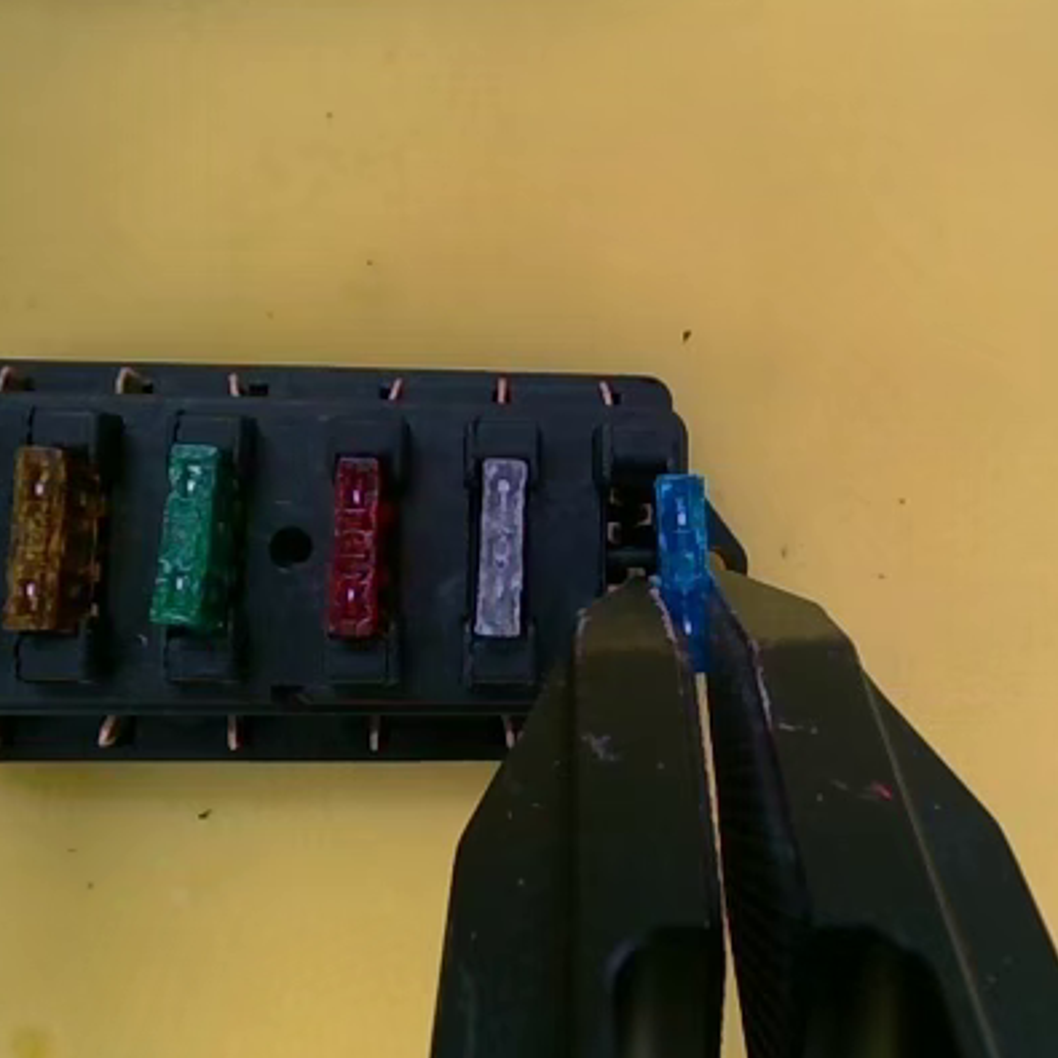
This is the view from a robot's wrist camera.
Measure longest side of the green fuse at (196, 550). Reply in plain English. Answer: Best guess, 2.1 cm.
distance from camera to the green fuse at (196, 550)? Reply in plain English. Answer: 11.5 cm from the camera.
